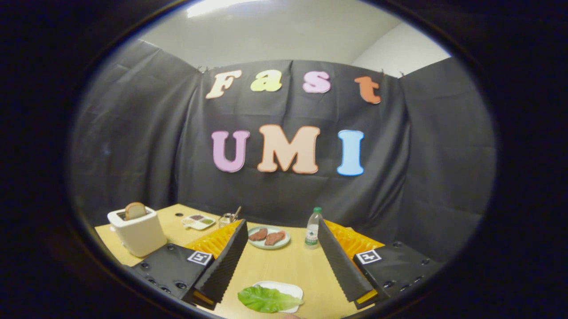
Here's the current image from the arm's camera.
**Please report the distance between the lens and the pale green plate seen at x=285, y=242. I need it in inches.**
The pale green plate seen at x=285, y=242 sits about 21.2 in away.

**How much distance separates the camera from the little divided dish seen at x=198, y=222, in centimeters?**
59.1 cm or so.

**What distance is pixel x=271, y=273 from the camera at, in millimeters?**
Depth: 347 mm.

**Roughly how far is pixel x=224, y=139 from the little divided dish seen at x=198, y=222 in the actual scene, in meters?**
It's about 0.619 m.

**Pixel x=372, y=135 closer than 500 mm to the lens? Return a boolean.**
false

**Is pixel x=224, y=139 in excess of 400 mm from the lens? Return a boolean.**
true

